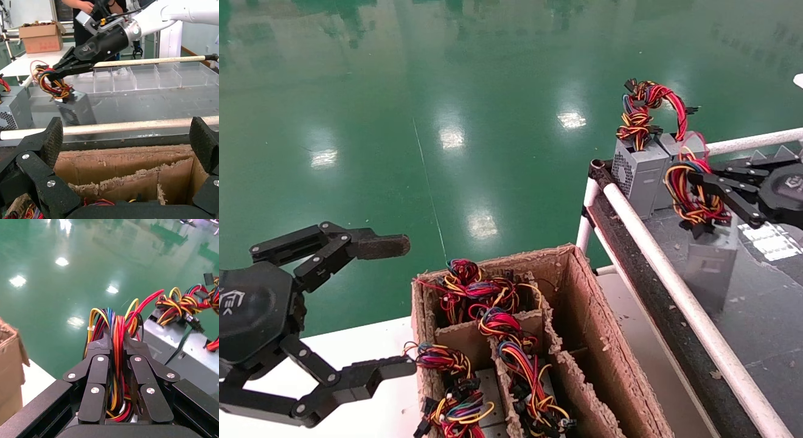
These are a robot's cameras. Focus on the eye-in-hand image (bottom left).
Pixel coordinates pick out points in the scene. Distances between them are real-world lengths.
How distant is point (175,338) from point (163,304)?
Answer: 6.2 centimeters
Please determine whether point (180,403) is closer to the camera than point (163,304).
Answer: yes
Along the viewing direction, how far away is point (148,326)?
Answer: 31.6 centimeters
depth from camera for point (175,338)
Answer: 31.7 centimeters
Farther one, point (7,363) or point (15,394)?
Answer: point (15,394)
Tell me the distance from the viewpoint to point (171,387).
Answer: 9.6 centimeters
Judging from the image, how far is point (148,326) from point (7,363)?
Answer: 22.8 centimeters
